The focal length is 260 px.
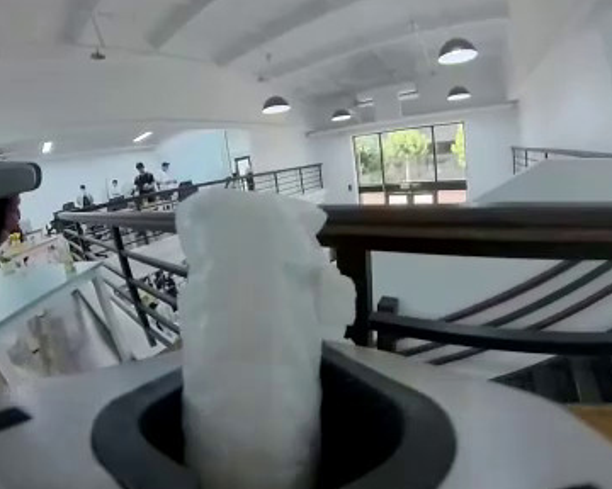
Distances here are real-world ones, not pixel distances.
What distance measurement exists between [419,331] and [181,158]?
250.70 inches

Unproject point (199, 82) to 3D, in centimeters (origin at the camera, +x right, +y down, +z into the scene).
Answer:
(-207.1, -317.9, 419.5)

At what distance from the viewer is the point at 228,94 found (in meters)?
4.667

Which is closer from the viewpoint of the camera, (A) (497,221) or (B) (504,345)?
(A) (497,221)

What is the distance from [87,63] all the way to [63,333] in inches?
166.47

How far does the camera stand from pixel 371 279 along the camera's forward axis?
1.671 ft

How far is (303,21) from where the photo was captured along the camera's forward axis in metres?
3.262

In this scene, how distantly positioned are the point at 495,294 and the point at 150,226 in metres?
2.057

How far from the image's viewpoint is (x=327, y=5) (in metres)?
3.015

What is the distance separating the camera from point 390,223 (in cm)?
40.8

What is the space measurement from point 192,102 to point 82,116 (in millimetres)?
2056

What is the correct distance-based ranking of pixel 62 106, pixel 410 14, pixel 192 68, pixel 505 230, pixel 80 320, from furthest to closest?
pixel 192 68
pixel 410 14
pixel 62 106
pixel 80 320
pixel 505 230

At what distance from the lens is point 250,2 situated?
109.48 inches

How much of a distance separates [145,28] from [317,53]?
10.897ft

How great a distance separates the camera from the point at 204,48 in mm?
3829

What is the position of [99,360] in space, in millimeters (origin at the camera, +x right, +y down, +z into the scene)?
(-1473, 903, 1493)

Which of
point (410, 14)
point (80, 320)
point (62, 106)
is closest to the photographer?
point (80, 320)

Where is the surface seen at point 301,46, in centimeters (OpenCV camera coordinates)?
(-1.4, -390.4, 422.5)

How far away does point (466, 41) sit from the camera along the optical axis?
230.7cm

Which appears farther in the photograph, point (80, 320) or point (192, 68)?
point (192, 68)

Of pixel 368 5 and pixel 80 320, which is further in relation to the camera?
pixel 368 5

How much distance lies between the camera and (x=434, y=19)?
3366 mm

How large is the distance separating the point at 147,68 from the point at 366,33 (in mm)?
4195
